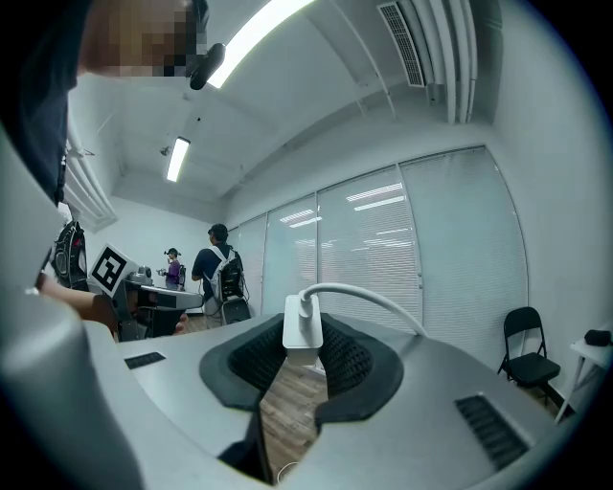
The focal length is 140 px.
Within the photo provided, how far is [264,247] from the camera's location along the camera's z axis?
8.200 ft

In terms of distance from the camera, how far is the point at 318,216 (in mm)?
1906

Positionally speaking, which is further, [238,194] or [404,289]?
[238,194]

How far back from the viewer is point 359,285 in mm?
1391

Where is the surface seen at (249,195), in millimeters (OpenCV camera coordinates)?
(-1355, -1124, 3280)

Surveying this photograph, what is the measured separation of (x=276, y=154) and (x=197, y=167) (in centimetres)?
183.1

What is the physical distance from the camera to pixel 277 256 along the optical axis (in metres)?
2.25

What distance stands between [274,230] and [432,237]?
2173 millimetres

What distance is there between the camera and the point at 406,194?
125.5 cm

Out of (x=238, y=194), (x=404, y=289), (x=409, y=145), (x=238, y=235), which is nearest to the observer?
(x=404, y=289)

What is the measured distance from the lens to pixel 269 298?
2177mm

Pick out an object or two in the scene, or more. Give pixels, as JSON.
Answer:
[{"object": "small white charger", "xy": [303, 323]}]

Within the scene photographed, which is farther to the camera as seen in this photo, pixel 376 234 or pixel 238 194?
pixel 238 194

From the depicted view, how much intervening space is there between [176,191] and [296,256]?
367.1cm

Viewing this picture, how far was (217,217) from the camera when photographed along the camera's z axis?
3.79m

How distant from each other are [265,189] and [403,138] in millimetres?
2544

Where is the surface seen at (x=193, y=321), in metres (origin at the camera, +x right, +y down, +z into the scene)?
(-2.579, 1.834, 2.599)

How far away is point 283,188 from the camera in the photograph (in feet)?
8.24
